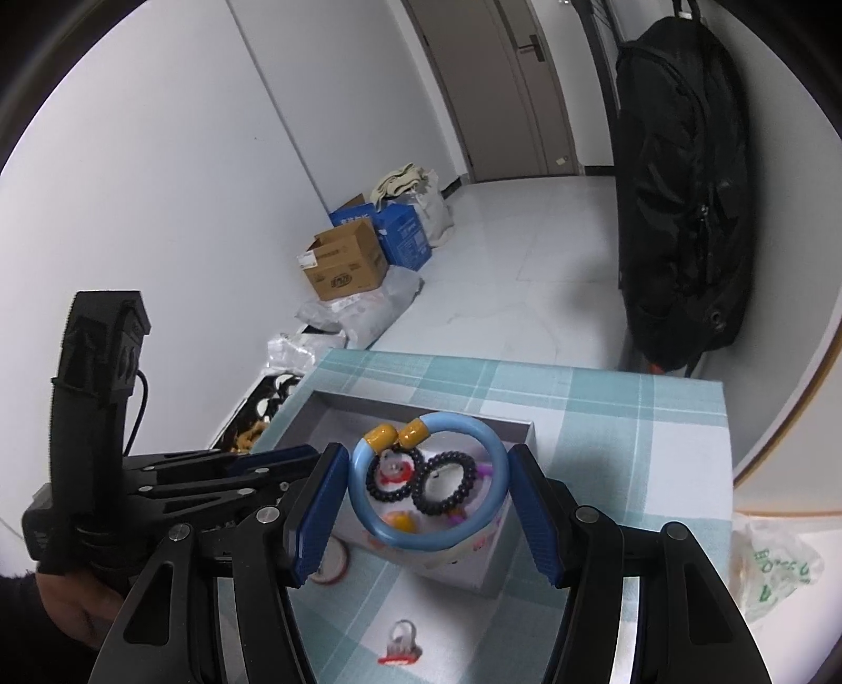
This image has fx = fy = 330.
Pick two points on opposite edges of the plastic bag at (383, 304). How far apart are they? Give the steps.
Real span ≈ 39.0 cm
Opposite edges: (324, 330), (419, 289)
Apparent span = √((419 − 324)² + (330 − 289)²) = 103 px
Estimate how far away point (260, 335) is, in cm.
107.1
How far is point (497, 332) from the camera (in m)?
0.970
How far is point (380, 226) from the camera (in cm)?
119.7
